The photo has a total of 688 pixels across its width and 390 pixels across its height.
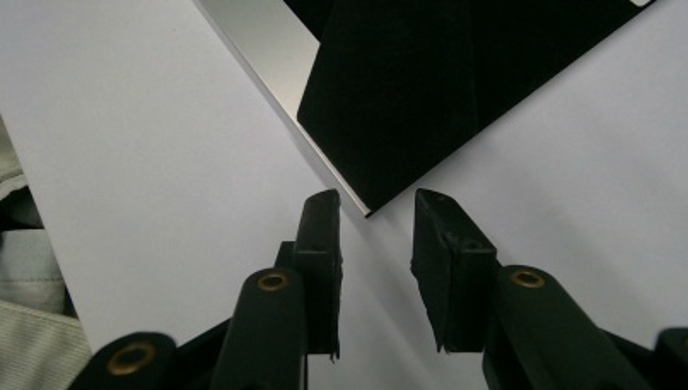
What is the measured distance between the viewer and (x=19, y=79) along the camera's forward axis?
180 millimetres

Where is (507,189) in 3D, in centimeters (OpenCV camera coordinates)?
(6.0, -0.2, 13.6)

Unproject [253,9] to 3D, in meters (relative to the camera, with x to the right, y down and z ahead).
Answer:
(-0.041, -0.085, 0.169)

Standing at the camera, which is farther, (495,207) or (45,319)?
(45,319)

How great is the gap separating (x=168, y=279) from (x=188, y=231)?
0.066 ft

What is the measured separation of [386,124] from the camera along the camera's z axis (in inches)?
5.66

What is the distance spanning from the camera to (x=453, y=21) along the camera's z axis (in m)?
0.150

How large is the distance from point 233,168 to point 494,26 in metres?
0.121

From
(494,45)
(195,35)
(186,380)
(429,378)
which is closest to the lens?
(186,380)

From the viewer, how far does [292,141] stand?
0.152 m

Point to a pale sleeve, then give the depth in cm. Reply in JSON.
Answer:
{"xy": [11, 277], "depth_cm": 17.9}

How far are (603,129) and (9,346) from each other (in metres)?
0.260

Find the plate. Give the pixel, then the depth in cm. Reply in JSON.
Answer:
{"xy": [386, 117], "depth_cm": 14.5}

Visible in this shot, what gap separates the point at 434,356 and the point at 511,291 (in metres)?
0.073

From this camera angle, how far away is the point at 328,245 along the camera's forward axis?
0.074 metres

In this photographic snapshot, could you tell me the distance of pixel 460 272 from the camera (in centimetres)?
7.1

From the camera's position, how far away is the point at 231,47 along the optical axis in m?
0.167

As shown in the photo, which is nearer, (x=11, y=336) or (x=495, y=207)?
(x=495, y=207)

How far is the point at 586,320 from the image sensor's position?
5.6cm
